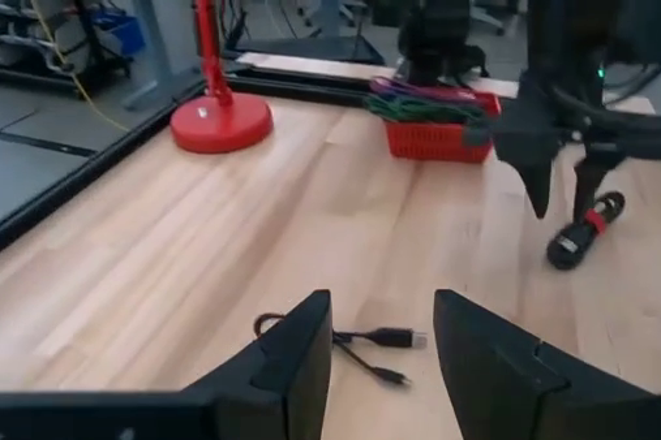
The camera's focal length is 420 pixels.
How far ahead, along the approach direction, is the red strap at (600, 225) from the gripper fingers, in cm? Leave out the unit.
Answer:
31.9
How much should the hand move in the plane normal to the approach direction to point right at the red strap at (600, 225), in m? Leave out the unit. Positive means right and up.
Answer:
[0.251, -0.081]
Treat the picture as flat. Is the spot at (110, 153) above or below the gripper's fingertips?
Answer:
above
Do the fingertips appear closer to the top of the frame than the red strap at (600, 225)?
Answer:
no
